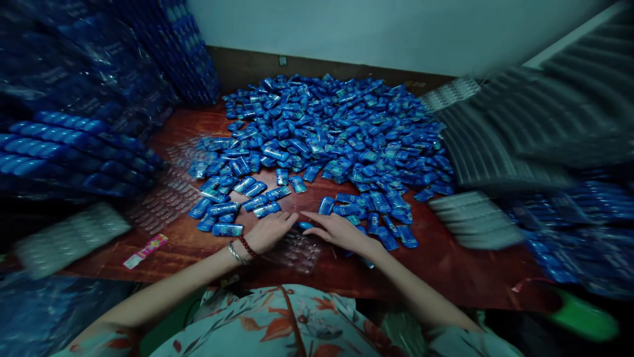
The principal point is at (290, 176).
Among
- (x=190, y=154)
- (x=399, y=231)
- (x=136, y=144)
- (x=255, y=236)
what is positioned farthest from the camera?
(x=190, y=154)

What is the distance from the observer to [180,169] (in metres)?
0.453

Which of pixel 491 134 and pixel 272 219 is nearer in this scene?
pixel 272 219

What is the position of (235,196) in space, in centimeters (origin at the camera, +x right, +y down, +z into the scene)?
(-15.8, 7.5, 44.9)

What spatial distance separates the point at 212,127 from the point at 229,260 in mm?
567

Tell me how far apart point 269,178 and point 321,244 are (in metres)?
0.274

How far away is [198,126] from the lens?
574 millimetres

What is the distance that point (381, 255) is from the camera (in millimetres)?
270

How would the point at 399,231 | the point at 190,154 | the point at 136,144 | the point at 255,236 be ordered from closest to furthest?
the point at 255,236
the point at 136,144
the point at 399,231
the point at 190,154

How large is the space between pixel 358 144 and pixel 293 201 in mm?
301

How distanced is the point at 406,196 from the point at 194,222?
0.620 m

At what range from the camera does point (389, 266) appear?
0.849ft

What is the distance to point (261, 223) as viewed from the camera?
0.311 m

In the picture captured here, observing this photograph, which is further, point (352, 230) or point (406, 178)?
point (406, 178)

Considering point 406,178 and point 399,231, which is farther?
point 406,178

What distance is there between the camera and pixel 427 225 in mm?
445

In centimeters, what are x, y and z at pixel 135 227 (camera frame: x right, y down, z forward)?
(-38.4, 16.6, 38.6)

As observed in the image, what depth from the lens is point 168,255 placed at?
0.360m

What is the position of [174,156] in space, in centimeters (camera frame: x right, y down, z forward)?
(-37.0, -8.6, 49.6)

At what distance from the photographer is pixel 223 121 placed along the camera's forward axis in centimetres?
59.7

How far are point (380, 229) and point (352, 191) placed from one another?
0.149 meters

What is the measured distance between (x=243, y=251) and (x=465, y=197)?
0.583 meters

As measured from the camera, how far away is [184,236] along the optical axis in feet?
1.261
